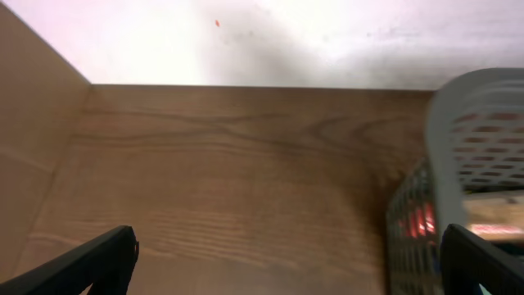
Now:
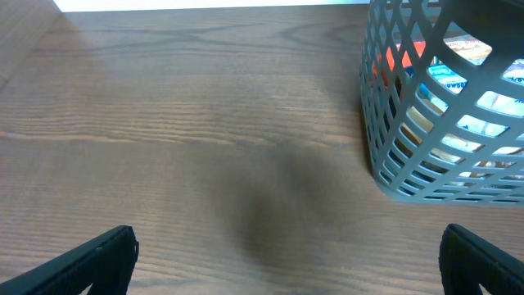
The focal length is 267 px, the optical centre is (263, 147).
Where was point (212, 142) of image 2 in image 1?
[248, 264]
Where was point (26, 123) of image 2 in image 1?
[78, 227]
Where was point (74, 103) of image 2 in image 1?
[118, 206]
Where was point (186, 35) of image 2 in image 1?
[216, 126]
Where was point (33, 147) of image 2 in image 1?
hidden
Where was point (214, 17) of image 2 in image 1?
[242, 102]
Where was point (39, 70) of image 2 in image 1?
[81, 161]
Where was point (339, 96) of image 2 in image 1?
[365, 215]
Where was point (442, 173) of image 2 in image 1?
out of view
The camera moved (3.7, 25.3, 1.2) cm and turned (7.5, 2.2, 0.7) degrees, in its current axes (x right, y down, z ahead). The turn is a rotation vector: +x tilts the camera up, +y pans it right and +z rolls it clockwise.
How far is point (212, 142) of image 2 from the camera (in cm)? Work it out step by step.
Same point in image 1: (248, 264)
Lens distortion: small
Corrected for the turn = (248, 264) rotated by (-7.5, -2.2, -0.7) degrees = (238, 309)
Parallax in y = 309 - 142 = 167 px
Pixels from centre = 309 - 147 = 162 px
Depth = (focal length × move down - pixels from centre × move ahead) / parallax = (267 × 25.3 - 162 × 1.2) / 167 = (6755.1 - 194.4) / 167 = 6560.7 / 167 = 39.3 cm
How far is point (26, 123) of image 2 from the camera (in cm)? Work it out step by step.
Same point in image 1: (78, 227)
Lens distortion: small
Corrected for the turn = (78, 227) rotated by (-7.5, -2.2, -0.7) degrees = (54, 272)
Parallax in y = 272 - 123 = 149 px
Pixels from centre = 272 - 147 = 125 px
Depth = (focal length × move down - pixels from centre × move ahead) / parallax = (267 × 25.3 - 125 × 1.2) / 149 = (6755.1 - 150) / 149 = 6605.1 / 149 = 44.3 cm
